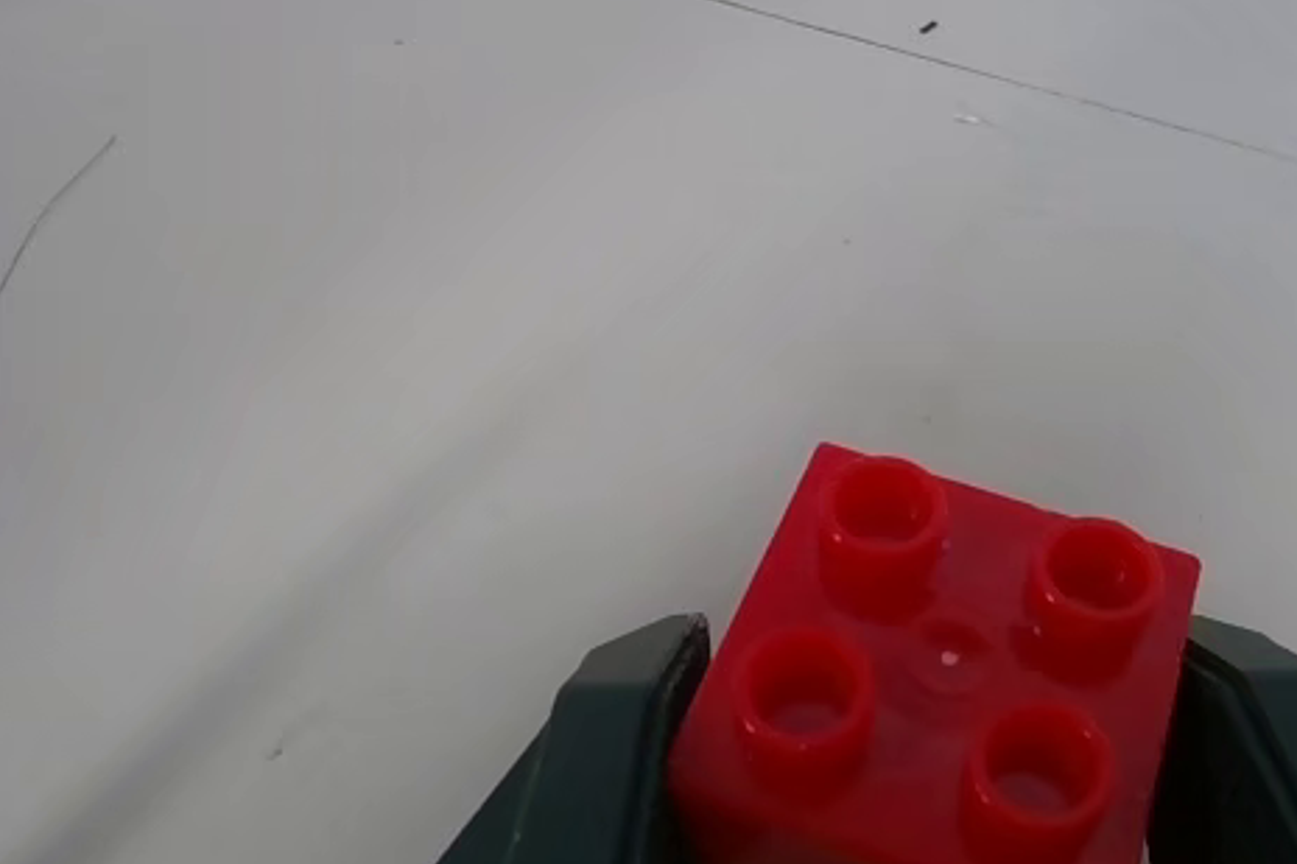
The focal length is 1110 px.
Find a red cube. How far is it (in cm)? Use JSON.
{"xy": [943, 736], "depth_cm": 7.5}
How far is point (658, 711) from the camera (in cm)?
7.8
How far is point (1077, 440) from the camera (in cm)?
13.6
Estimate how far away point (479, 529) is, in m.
0.13
